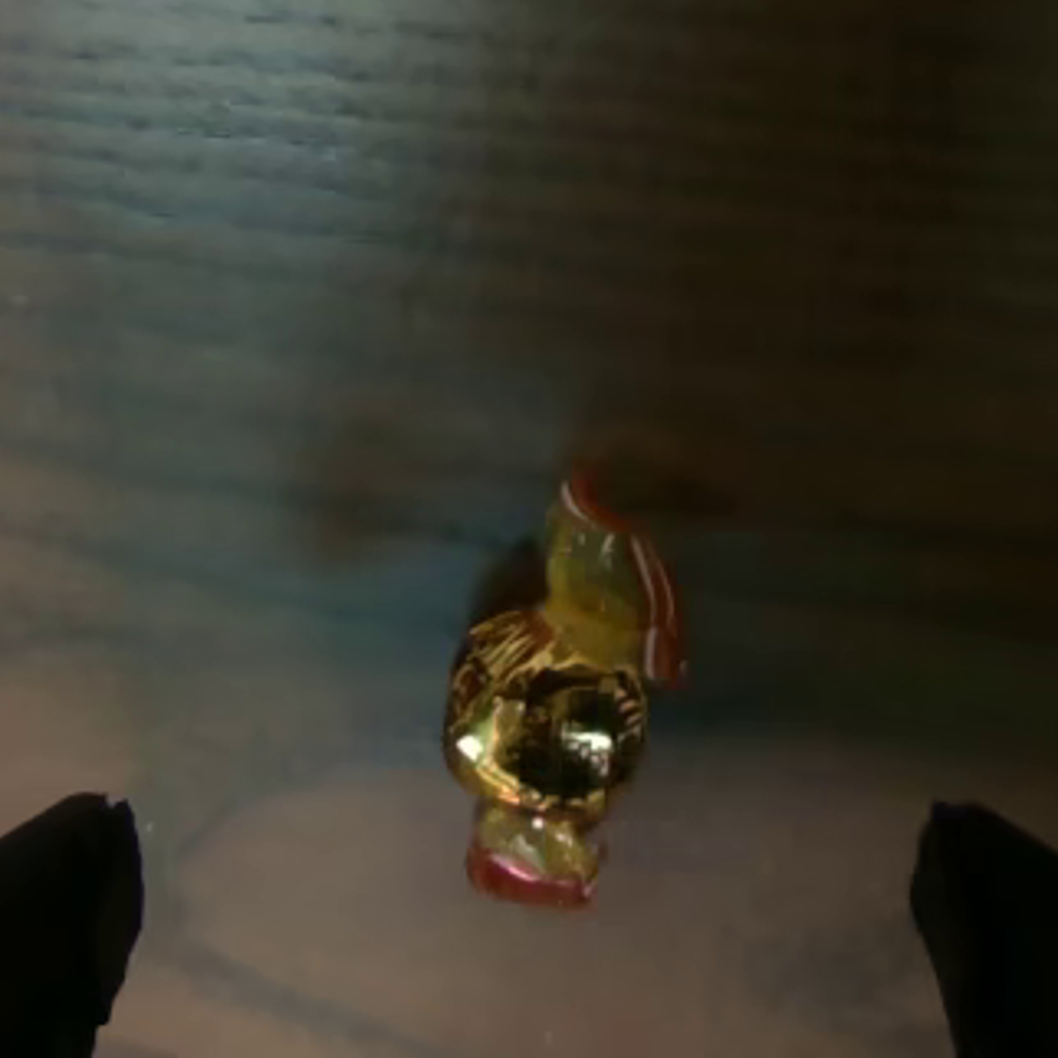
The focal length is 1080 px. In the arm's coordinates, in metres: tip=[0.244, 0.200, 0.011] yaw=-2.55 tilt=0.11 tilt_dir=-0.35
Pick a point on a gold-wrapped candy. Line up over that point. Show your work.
Gold-wrapped candy: at (547, 701)
Going straight down, the gripper lands at: (553, 715)
Offset right in the image ≈ -0.001 m
Offset up in the image ≈ 0.002 m
Image right, in the arm's axes = (cos(yaw), sin(yaw)) = (cos(-2.55), sin(-2.55)) = (-0.830, -0.558)
Image up, in the arm's axes = (-sin(yaw), cos(yaw)) = (0.558, -0.830)
Move = offset right * image right + offset up * image up = -0.001 * (-0.830, -0.558) + 0.002 * (0.558, -0.830) = (0.002, -0.001) m
Target = tip + move = (0.244, 0.200) + (0.002, -0.001) = (0.246, 0.199) m
Distance to move = sqrt(0.002^2 + (-0.001)^2) = 0.002 m
Already lined up (within 0.02 m)? 0.002 < 0.02, so yes
